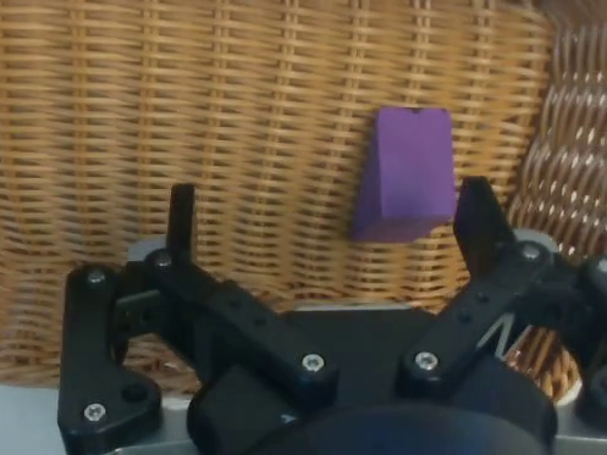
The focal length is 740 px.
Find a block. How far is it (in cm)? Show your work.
Pixel: (407, 188)
Endpoints: (403, 242), (407, 109)
Size in pixels = sqrt((407 - 403)^2 + (242 - 109)^2) = 133 px
Actual size: about 5.5 cm
Depth = focal length * actual size / size in pixels = 740 * 5.5 / 133 = 30.6 cm
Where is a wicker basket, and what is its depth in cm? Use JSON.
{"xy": [11, 139], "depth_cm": 29.5}
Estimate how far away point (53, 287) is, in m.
0.324
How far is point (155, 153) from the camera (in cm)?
29.8
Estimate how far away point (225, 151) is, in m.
0.298
